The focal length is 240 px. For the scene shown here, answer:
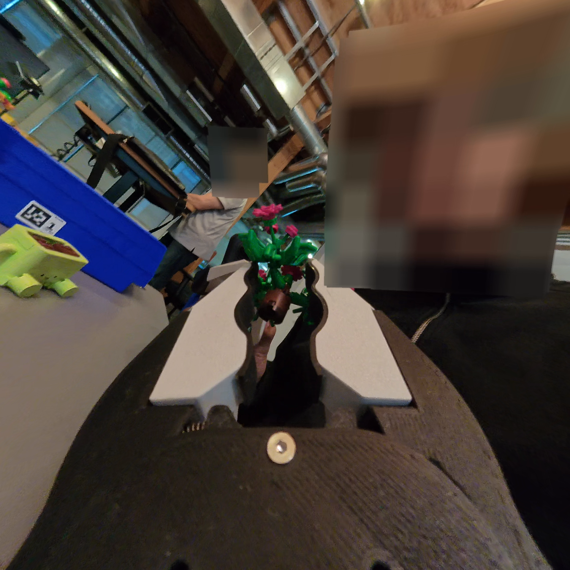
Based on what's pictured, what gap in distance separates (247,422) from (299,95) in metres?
3.008

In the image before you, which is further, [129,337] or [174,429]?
[129,337]

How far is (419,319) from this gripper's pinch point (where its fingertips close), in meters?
0.210

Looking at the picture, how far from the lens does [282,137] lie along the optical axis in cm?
334.5

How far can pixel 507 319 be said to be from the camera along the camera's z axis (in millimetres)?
243

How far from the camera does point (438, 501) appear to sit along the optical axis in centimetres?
4.3

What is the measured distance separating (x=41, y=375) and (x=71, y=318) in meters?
0.097

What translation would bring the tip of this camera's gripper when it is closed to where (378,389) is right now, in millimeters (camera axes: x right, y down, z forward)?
(26, 43, -87)

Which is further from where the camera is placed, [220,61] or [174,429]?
[220,61]

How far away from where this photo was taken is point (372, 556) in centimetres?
3.8

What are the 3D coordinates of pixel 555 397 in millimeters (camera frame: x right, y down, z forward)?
(206, 86, 182)

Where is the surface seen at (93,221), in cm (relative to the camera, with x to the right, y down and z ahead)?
(-27.3, -9.0, 34.2)

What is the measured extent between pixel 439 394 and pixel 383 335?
2.3 cm

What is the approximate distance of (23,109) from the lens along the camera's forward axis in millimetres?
4276

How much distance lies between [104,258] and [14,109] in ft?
21.703

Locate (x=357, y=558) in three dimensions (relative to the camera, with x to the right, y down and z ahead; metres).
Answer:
(0.011, 0.043, 0.037)

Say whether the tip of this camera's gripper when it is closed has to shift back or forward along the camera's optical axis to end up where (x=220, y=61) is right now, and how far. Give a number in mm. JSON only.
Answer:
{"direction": "forward", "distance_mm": 3088}

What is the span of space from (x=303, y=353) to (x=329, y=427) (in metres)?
0.265

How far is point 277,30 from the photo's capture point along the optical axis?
2620 mm

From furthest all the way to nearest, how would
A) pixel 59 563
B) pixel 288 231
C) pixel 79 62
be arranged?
pixel 79 62
pixel 288 231
pixel 59 563

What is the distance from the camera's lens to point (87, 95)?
4771 millimetres

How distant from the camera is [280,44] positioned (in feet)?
8.814

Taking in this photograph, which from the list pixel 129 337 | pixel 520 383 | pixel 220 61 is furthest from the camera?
pixel 220 61

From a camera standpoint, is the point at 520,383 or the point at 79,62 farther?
the point at 79,62

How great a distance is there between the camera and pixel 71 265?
0.239 meters

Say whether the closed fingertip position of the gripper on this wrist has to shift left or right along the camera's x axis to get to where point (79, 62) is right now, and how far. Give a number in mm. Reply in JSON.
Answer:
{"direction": "left", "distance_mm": 3948}

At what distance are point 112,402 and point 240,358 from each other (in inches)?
1.35
